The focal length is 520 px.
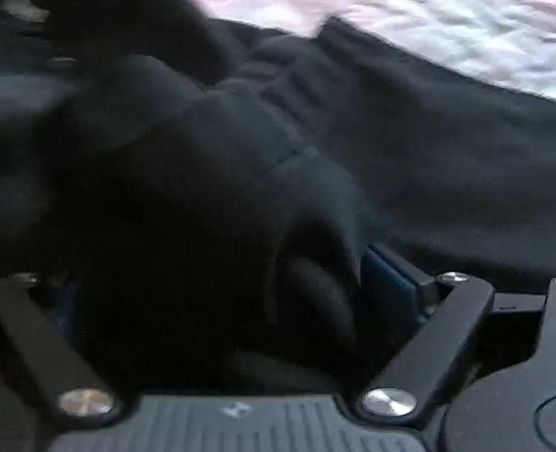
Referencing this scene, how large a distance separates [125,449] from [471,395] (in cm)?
4.2

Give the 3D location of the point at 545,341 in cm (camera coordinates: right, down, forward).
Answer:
(4.1, 1.9, 7.2)

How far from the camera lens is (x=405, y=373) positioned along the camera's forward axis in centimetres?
6.9

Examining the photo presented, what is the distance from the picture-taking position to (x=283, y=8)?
45.1 centimetres

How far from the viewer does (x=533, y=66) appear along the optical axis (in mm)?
427

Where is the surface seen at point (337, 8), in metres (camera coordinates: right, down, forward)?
(0.059, -0.204, 0.462)

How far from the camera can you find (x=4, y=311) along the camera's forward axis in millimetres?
78

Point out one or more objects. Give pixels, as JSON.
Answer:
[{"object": "dark garment", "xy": [476, 172]}]

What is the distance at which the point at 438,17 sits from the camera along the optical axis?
47.8 centimetres

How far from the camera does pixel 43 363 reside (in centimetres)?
6.7

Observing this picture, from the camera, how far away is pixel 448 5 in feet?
1.641

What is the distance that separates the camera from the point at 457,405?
0.197 feet
